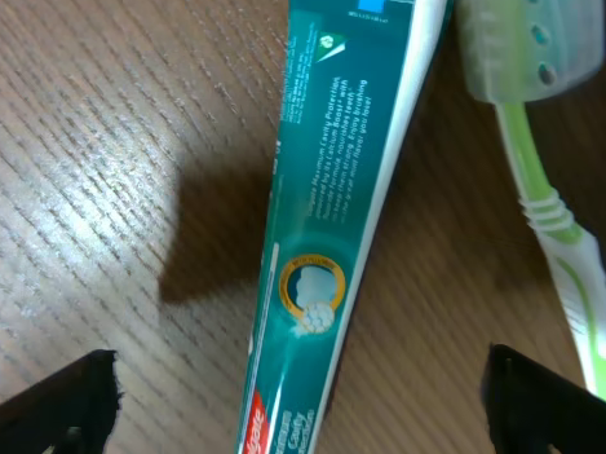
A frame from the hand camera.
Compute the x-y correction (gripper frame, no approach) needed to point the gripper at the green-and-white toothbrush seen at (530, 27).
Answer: Right 49 millimetres, up 71 millimetres
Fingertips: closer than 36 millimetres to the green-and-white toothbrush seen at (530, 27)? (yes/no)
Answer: No
